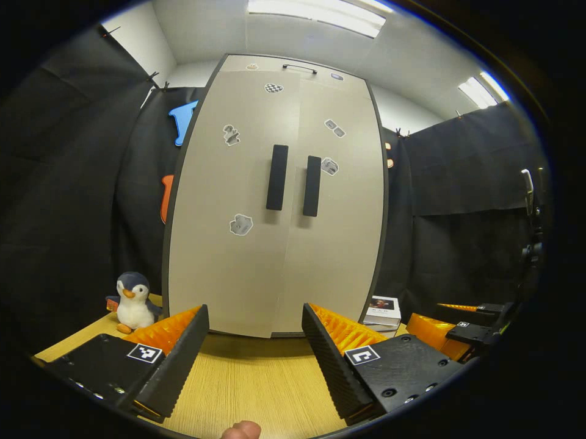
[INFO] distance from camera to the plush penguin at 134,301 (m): 0.385
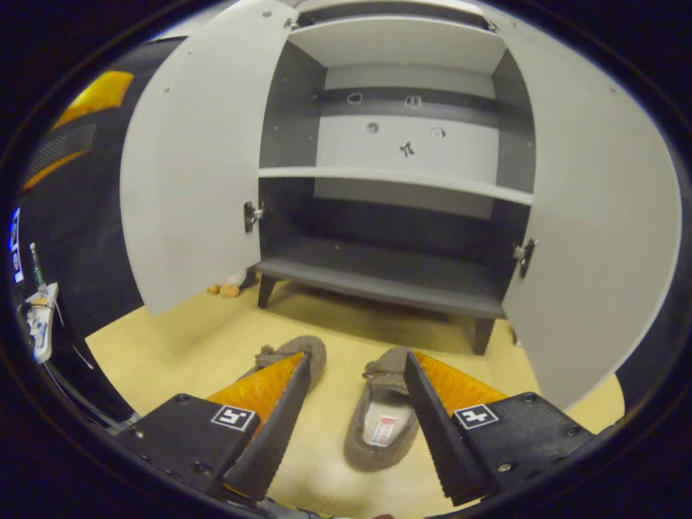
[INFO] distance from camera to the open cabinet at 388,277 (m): 0.415
